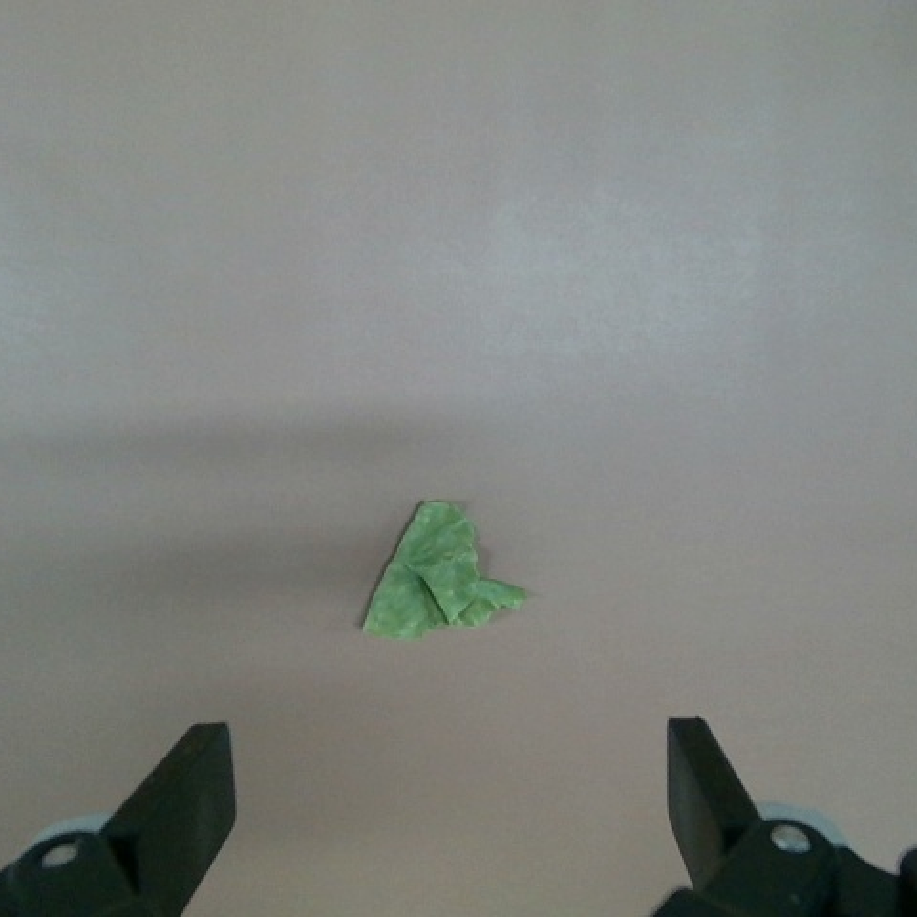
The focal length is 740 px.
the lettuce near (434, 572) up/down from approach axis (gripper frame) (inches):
3 down
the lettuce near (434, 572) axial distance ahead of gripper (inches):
15
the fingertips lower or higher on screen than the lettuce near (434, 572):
lower
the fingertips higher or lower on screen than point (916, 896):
higher
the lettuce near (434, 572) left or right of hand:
left
